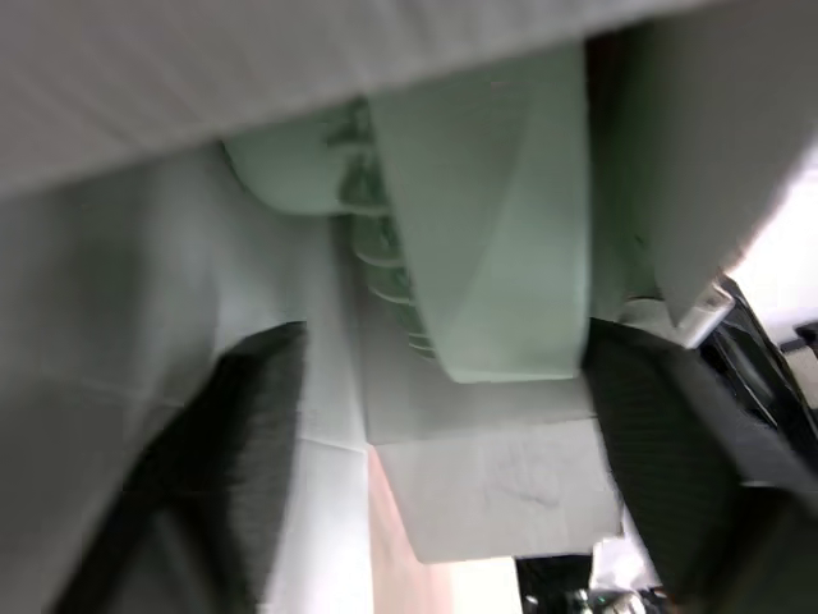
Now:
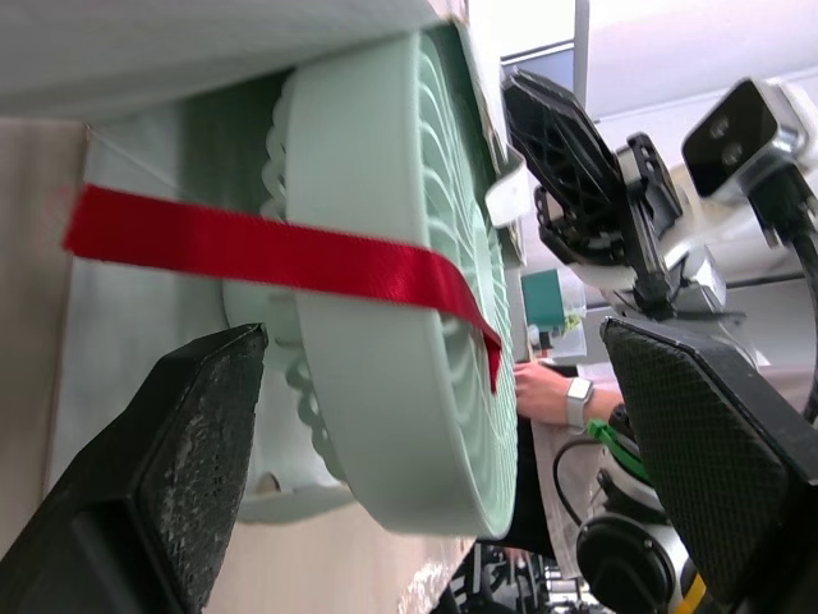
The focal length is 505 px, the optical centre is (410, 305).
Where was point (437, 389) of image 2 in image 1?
moved
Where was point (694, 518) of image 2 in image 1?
on the gripper
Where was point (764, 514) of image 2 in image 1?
on the gripper
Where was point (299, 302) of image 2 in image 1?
moved
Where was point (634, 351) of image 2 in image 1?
on the gripper
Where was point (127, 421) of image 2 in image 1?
on the gripper
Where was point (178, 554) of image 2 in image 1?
on the gripper
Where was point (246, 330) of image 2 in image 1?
on the gripper
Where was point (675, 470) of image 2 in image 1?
on the gripper
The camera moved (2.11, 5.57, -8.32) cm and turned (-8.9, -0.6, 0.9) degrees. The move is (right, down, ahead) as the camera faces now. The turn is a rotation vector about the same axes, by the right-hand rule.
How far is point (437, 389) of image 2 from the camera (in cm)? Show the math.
In image 1: it moved, so can't triangulate
Estimated depth ~ 7.8 cm
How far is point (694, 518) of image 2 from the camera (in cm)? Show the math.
In image 1: it moves with the camera, so can't triangulate
Estimated depth ~ 7.2 cm
